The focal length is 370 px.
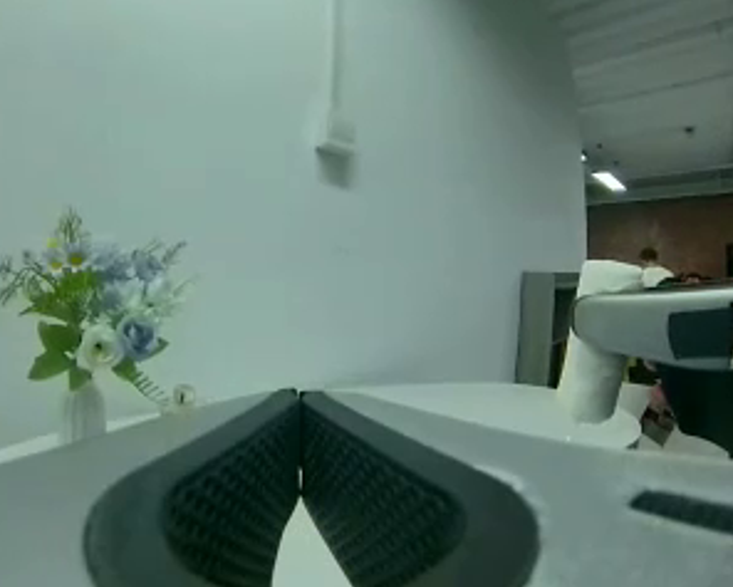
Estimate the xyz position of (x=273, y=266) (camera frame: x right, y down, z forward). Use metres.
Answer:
(-0.186, -0.052, 0.737)

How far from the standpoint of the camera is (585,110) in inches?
120.88

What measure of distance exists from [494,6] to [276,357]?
1.68 meters

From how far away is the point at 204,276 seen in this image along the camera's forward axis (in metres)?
0.64

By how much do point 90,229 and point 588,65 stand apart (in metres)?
3.24

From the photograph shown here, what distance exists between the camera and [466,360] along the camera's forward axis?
1.27 m

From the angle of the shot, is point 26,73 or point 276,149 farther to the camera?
point 276,149

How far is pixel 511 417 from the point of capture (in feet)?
2.50

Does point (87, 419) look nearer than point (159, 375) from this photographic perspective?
Yes

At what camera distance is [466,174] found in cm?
119.6

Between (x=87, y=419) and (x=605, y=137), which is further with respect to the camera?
(x=605, y=137)

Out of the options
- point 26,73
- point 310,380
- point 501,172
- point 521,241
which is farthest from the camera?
point 521,241

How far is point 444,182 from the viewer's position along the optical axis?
3.638 feet

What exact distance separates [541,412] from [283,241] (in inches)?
25.56

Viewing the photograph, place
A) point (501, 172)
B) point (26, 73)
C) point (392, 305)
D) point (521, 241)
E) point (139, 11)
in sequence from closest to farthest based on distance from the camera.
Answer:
1. point (26, 73)
2. point (139, 11)
3. point (392, 305)
4. point (501, 172)
5. point (521, 241)

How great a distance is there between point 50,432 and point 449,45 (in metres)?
1.49

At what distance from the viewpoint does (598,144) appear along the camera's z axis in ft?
12.87

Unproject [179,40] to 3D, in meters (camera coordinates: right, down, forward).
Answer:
(-0.337, -0.464, 0.527)

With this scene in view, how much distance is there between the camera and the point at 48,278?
281 mm

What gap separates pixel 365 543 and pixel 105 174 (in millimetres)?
629

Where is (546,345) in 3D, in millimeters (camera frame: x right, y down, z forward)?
(699, 216, 1463)

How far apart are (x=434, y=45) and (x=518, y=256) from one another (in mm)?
865

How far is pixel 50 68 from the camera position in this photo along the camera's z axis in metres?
0.39
